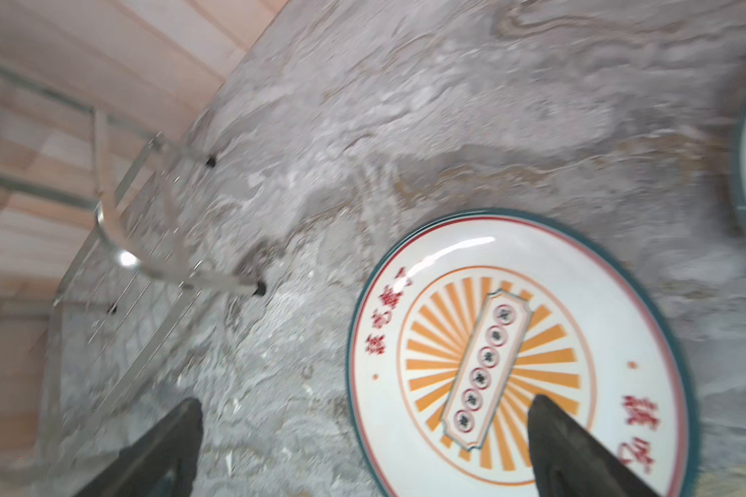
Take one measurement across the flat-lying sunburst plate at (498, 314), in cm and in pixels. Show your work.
Actual size ≈ 19.7 cm
Edges: (349, 392), (673, 344)
Apparent size = √((673 - 349)² + (392 - 344)²) = 328 px
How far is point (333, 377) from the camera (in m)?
0.29
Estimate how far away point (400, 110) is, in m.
0.32
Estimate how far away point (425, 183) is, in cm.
28.6
